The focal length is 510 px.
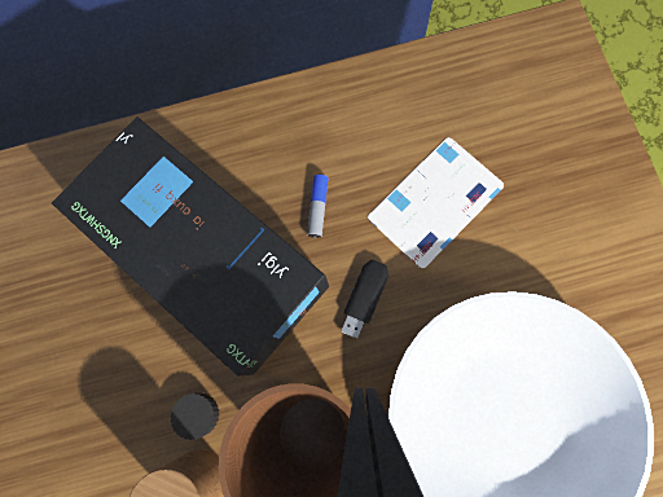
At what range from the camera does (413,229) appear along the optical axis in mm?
356

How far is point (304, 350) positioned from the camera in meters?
0.34

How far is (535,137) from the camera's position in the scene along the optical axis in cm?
36.8

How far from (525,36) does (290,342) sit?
28.8 cm

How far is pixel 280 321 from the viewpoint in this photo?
29.7 cm

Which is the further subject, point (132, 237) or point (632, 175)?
point (632, 175)

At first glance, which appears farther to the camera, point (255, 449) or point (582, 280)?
point (582, 280)

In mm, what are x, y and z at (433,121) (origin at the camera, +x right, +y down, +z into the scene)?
(75, -94, 374)

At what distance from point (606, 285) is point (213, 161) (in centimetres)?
28.9

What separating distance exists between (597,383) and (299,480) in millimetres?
190

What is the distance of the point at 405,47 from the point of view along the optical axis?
1.275 feet

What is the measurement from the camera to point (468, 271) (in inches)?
13.72

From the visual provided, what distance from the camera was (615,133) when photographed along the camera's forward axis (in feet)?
1.20

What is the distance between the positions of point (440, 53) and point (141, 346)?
1.002 feet

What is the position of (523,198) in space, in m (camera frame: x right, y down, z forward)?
(0.136, -0.035, 0.358)

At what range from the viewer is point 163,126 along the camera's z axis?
15.09 inches

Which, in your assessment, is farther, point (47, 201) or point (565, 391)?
point (47, 201)
